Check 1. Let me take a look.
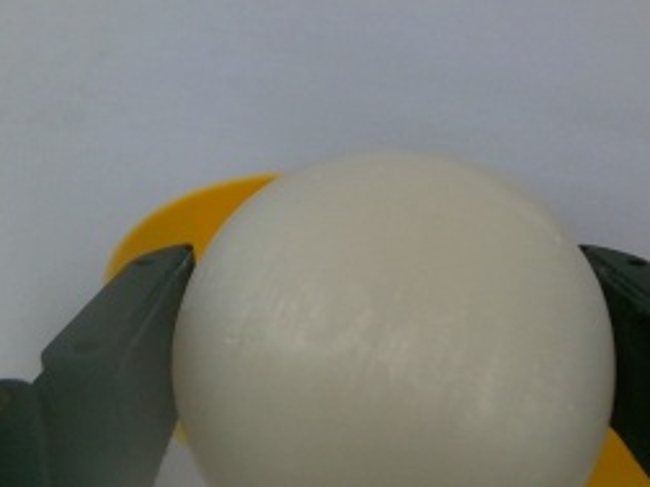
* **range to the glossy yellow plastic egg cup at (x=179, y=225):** 14.4 cm
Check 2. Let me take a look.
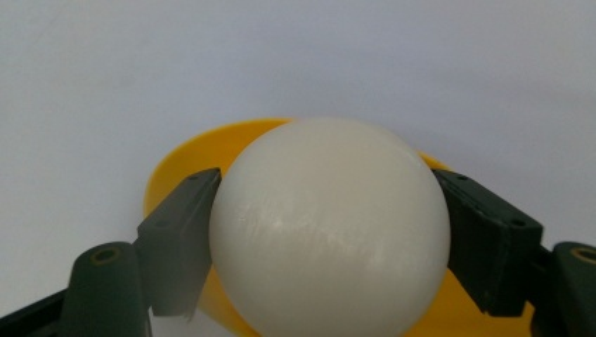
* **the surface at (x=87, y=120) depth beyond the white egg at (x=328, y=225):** 12.2 cm
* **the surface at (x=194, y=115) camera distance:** 18.7 cm
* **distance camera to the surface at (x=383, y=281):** 6.8 cm
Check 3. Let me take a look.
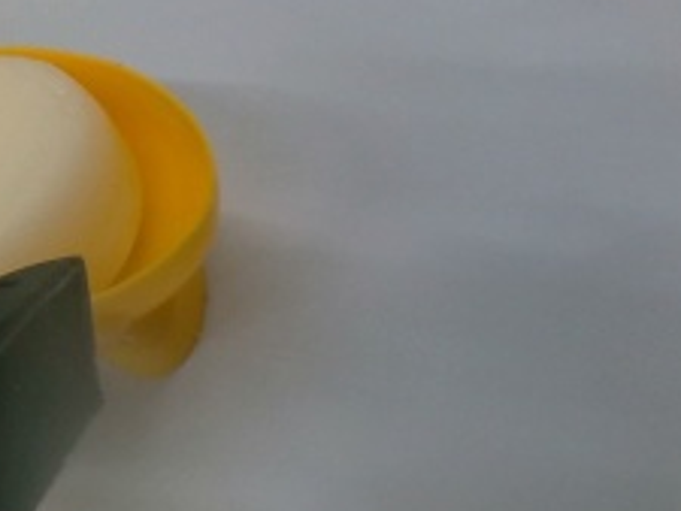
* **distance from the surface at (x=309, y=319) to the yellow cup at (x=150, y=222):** 5.1 cm
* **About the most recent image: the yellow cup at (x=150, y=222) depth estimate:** 15.7 cm
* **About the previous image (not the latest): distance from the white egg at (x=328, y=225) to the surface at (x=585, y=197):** 15.9 cm
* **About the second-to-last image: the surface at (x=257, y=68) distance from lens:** 19.8 cm
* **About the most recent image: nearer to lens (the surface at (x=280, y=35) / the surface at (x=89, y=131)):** the surface at (x=89, y=131)
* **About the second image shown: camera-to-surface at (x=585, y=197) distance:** 15.2 cm
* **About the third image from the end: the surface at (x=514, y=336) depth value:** 7.1 cm
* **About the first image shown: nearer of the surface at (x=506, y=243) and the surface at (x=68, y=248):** the surface at (x=506, y=243)
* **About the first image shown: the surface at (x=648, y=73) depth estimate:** 21.0 cm
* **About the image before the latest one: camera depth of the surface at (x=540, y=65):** 18.2 cm
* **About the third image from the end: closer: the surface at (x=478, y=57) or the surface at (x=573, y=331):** the surface at (x=573, y=331)
